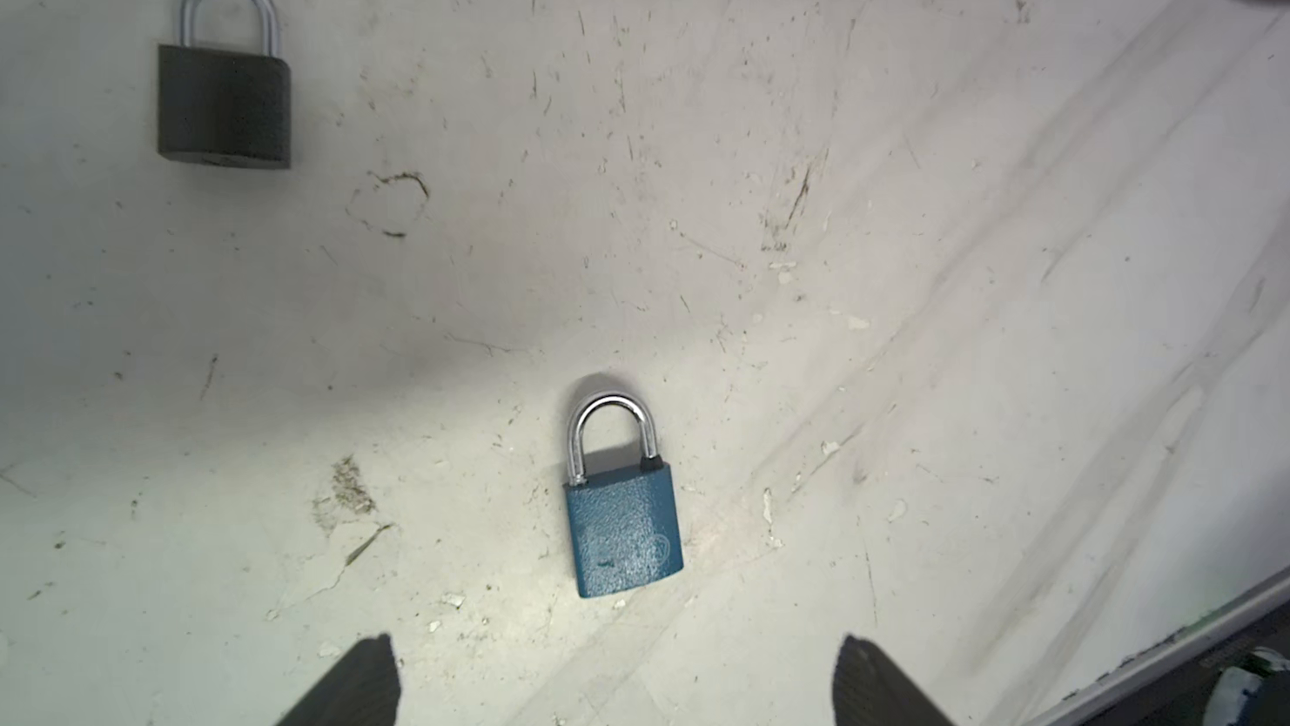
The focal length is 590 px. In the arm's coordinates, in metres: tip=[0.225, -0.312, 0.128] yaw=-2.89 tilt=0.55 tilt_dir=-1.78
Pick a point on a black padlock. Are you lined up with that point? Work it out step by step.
Black padlock: pixel (225, 103)
Going straight down, the gripper lands at: (532, 508)
Gap right in the picture ~ -0.087 m
Gap up in the picture ~ 0.115 m
Picture right, in the arm's axes = (cos(yaw), sin(yaw)) = (cos(-2.89), sin(-2.89)) = (-0.969, -0.249)
Picture up, in the arm's axes = (-sin(yaw), cos(yaw)) = (0.249, -0.969)
Move = gap right * picture right + gap up * picture up = -0.087 * (-0.969, -0.249) + 0.115 * (0.249, -0.969) = (0.113, -0.090) m
New position = tip + move = (0.225, -0.312) + (0.113, -0.090) = (0.338, -0.402) m
Length of the move = sqrt(0.113**2 + (-0.090)**2) = 0.144 m
Lined up (within 0.02 m)? 0.144 >= 0.02, so no
